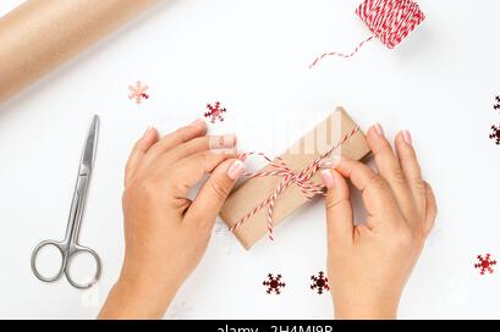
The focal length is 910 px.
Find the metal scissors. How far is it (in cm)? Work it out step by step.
Location: (75, 220)
Opposite edges: (56, 280), (95, 115)
Span in the image = √((95 - 56)² + (280 - 115)²) = 170 px
Real span ≈ 14.2 cm
Depth = focal length · real span / span in the image = 910 · 14.2 / 170 = 76.0 cm
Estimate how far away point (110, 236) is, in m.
0.771
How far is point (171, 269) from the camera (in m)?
0.725
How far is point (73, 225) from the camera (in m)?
0.760
